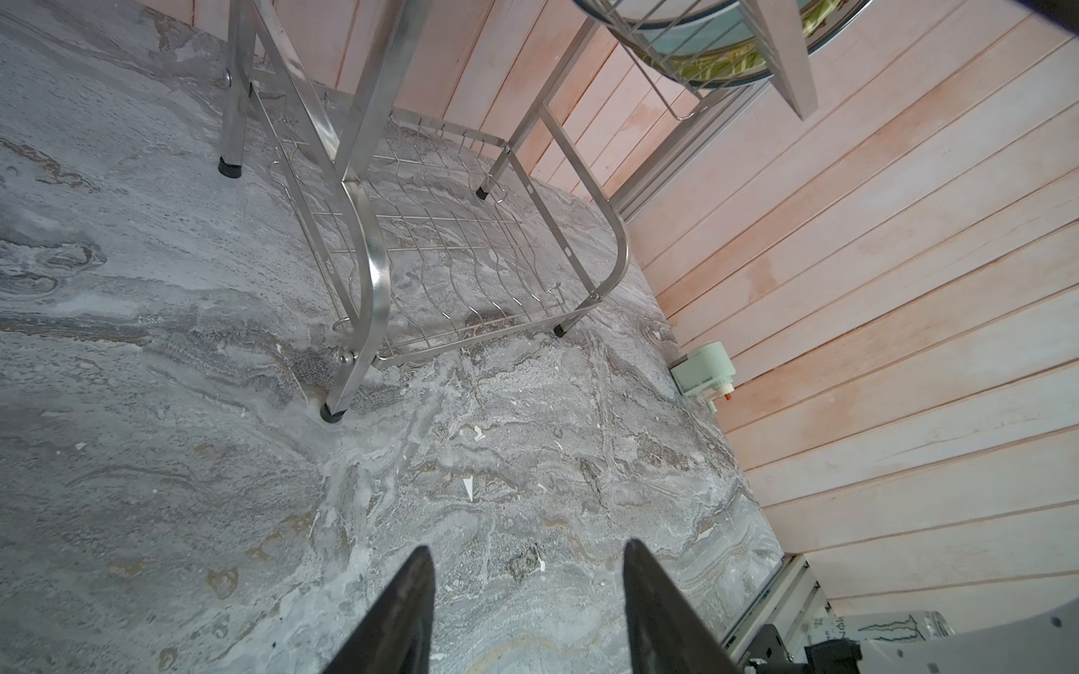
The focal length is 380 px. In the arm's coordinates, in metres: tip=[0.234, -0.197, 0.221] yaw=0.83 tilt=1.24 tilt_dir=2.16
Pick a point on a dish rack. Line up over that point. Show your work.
Dish rack: at (421, 228)
Where the gripper would land: (320, 638)
Offset right in the image ≈ -0.009 m (as if seen from straight overhead; perspective puts the point's pixel right of the landing spot)
Offset up in the image ≈ 0.374 m
Image right, in the arm's axes = (cos(yaw), sin(yaw)) = (cos(0.83), sin(0.83)) = (0.675, 0.738)
Image up, in the arm's axes = (-sin(yaw), cos(yaw)) = (-0.738, 0.675)
Move = offset right * image right + offset up * image up = -0.009 * (0.675, 0.738) + 0.374 * (-0.738, 0.675) = (-0.282, 0.246) m
Goal = tip + move = (0.234, -0.197) + (-0.282, 0.246) = (-0.048, 0.049) m
Distance to move = sqrt((-0.282)^2 + 0.246^2) = 0.374 m
Lined up before moving (within 0.02 m)? 0.374 >= 0.02, so no
